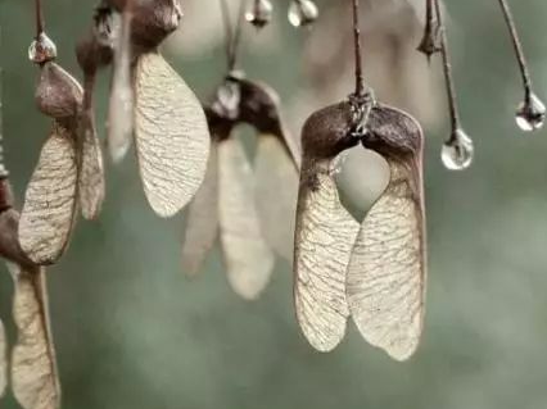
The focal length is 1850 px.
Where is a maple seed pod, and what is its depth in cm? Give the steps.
Position in the image: (369, 245)
Edges: (369, 96), (369, 342)
Size in pixels = 342 − 96 = 246 px
Real size ≈ 3.0 cm
Depth = focal length × real size / size in pixels = 1850 × 3.0 / 246 = 22.6 cm
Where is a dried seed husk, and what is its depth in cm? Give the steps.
Position in the image: (392, 241)
Edges: (387, 351), (397, 110)
Size in pixels = √((397 − 387)² + (351 − 110)²) = 241 px
Real size ≈ 2.9 cm
Depth = focal length × real size / size in pixels = 1850 × 2.9 / 241 = 22.3 cm
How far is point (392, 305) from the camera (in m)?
0.221
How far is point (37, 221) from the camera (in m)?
0.218
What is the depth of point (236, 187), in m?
0.260
